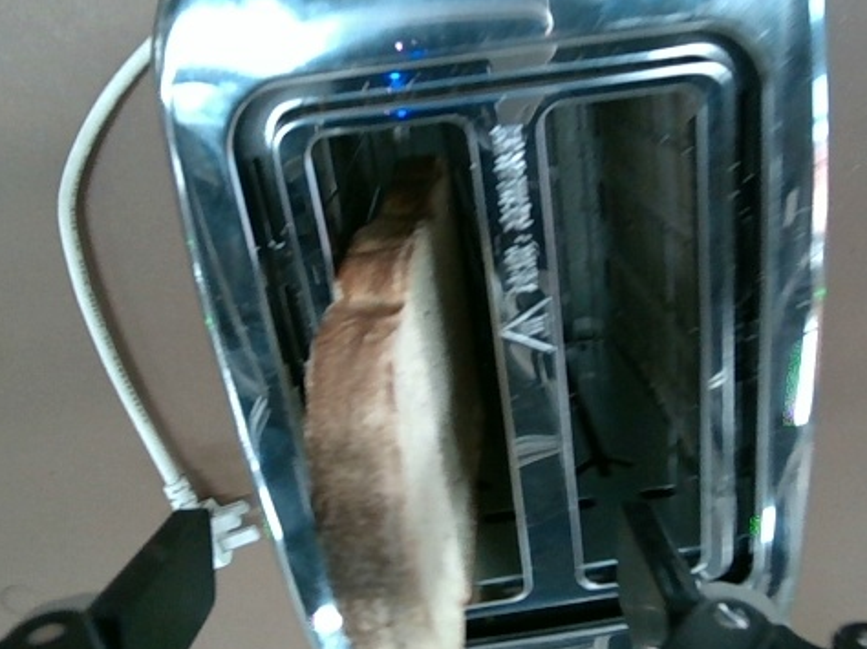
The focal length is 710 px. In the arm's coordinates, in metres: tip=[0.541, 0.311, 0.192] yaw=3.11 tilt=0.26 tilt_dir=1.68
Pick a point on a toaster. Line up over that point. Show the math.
Toaster: pixel (494, 30)
Going straight down, the gripper lands at: (418, 524)
Error right in the image ≈ 0.020 m
Error up in the image ≈ 0.109 m
Image right, in the arm's axes = (cos(yaw), sin(yaw)) = (cos(3.11), sin(3.11)) = (-1.000, 0.032)
Image up, in the arm's axes = (-sin(yaw), cos(yaw)) = (-0.032, -1.000)
Move = error right × image right + error up × image up = 0.020 × (-1.000, 0.032) + 0.109 × (-0.032, -1.000) = (-0.023, -0.108) m
New position = tip + move = (0.541, 0.311) + (-0.023, -0.108) = (0.518, 0.203) m
Length of the move = √((-0.023)² + (-0.108)²) = 0.110 m
Lined up already (within 0.02 m)? 0.110 ≥ 0.02, so no
